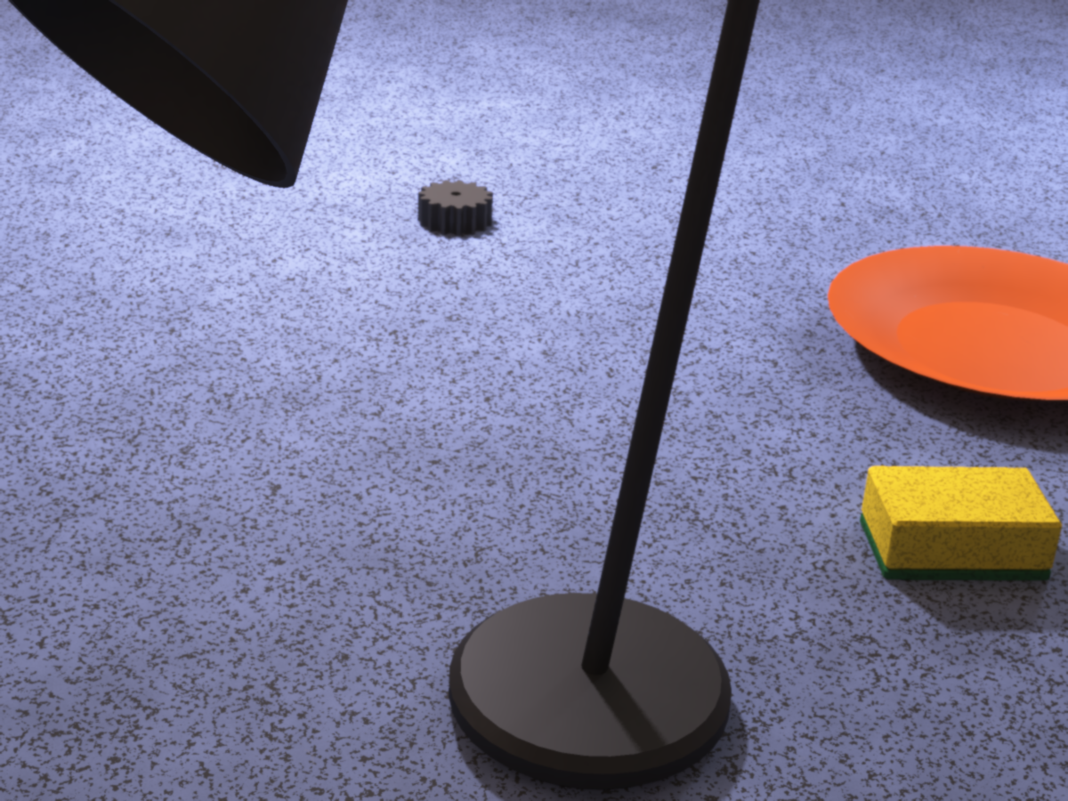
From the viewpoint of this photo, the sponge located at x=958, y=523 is 32 inches away.
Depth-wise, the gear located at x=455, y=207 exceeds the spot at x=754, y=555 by 13 inches.
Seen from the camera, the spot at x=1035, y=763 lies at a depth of 28 inches.
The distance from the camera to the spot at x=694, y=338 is 42 inches.
